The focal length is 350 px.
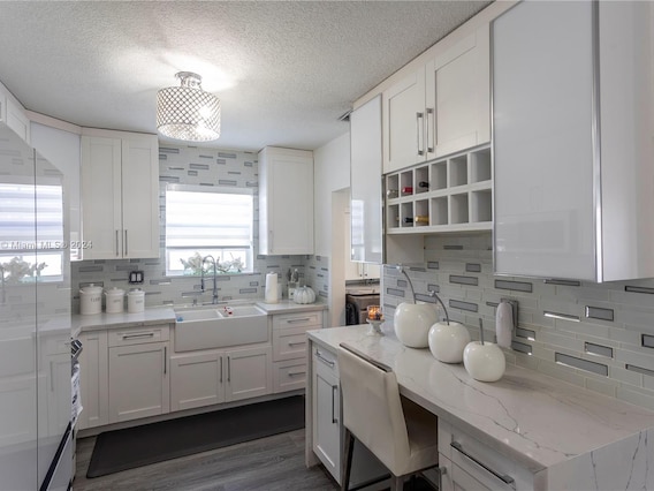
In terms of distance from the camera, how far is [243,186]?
12.6ft

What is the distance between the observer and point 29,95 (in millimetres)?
2257

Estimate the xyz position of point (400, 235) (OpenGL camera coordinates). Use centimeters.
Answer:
(46, 6, -224)

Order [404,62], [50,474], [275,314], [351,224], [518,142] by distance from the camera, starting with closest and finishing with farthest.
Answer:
[50,474]
[518,142]
[404,62]
[351,224]
[275,314]

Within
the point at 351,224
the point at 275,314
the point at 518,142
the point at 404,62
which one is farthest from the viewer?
the point at 275,314

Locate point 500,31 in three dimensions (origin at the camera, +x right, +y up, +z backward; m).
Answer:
(0.68, 0.83, -1.40)

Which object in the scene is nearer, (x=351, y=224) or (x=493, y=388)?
(x=493, y=388)

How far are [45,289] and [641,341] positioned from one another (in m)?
1.99

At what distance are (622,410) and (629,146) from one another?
35.6 inches

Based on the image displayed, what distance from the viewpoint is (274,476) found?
7.33 ft

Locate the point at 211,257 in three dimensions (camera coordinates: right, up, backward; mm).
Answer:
(-1236, -129, -3681)

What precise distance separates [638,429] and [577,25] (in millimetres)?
1290

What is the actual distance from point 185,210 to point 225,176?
0.54 meters

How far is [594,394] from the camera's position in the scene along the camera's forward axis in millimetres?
1400

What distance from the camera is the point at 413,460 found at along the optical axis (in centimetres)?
152

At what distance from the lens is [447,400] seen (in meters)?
1.35

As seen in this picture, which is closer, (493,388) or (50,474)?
(50,474)

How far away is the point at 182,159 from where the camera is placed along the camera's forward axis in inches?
139

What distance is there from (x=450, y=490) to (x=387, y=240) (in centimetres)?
131

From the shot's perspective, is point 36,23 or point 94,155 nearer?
point 36,23

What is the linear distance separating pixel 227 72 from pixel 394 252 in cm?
148

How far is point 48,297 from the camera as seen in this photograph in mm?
1073

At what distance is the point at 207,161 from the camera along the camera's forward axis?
12.0ft
